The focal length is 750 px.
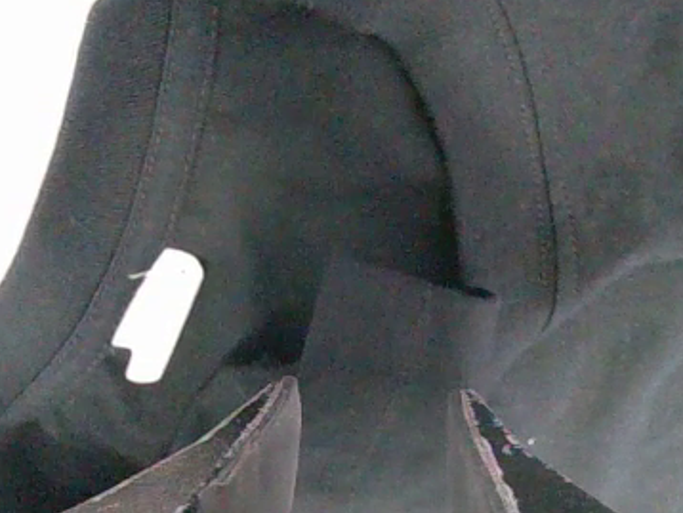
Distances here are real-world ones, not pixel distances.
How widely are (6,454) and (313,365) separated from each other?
0.282 feet

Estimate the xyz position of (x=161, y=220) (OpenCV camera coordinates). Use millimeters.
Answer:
(-38, -7, 161)

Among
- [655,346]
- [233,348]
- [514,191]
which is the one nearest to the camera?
[514,191]

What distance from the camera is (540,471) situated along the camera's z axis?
0.10 metres

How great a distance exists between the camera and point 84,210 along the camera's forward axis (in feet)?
0.52

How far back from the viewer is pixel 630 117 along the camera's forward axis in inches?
6.21

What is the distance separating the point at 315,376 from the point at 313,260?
0.03 meters

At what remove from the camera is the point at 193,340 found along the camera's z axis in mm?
179

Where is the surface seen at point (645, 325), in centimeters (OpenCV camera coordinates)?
(8.3, 1.9, 19.7)

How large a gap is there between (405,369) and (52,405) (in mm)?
89

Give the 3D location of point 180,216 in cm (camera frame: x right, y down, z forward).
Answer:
(-3.4, -0.8, 16.2)

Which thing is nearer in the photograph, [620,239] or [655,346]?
[620,239]

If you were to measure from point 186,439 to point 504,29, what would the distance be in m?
0.13

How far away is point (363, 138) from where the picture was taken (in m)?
0.16

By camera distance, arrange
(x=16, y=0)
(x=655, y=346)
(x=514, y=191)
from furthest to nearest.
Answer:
(x=655, y=346) > (x=514, y=191) > (x=16, y=0)

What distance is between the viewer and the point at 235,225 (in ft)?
0.54

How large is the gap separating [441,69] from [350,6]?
0.02 m

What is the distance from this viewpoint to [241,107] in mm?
151

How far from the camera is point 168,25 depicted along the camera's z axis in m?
0.14

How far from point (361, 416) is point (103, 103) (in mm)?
82

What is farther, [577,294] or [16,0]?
[577,294]

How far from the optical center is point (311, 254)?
0.17 m
